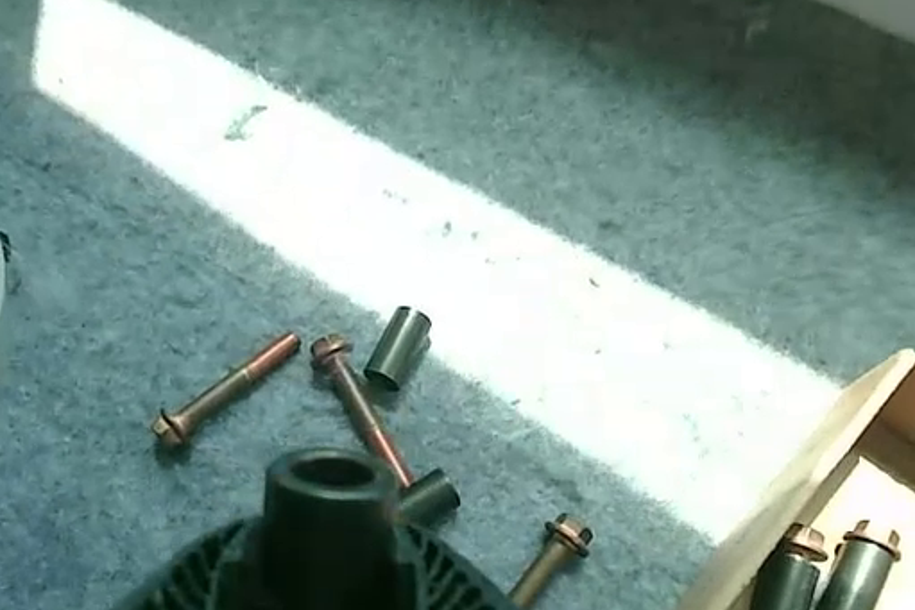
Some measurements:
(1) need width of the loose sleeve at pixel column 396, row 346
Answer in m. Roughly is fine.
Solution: Roughly 0.02 meters.
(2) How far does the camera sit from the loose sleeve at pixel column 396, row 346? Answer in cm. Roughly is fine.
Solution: I'd estimate 35 centimeters.
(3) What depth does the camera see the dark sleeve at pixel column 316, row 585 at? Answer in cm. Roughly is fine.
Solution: It's roughly 11 centimeters from the lens.
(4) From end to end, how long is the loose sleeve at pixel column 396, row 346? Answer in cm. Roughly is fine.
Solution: Roughly 4 centimeters at its longest.
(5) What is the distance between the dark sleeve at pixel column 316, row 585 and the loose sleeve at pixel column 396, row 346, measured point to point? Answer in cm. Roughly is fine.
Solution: About 24 centimeters.
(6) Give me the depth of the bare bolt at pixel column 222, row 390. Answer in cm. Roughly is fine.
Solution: Looks like 35 centimeters.
